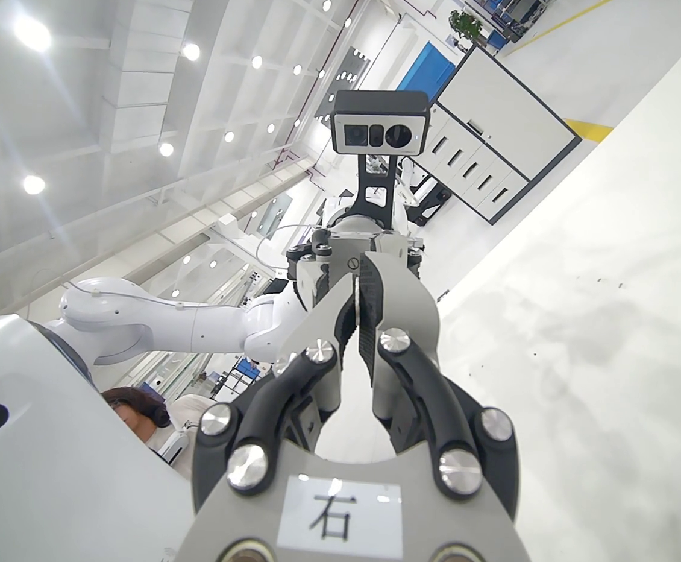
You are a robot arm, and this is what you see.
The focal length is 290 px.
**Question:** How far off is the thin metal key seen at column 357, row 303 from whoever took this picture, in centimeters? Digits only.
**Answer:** 11.8

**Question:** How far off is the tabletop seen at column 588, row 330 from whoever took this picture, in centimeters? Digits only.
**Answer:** 24.3

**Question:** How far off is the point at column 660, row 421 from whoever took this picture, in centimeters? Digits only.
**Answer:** 16.1

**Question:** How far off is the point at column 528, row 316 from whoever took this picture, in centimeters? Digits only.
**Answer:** 31.9

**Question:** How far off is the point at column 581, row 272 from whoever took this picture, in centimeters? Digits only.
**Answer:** 28.2

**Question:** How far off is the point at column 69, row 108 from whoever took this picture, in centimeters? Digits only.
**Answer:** 253.9

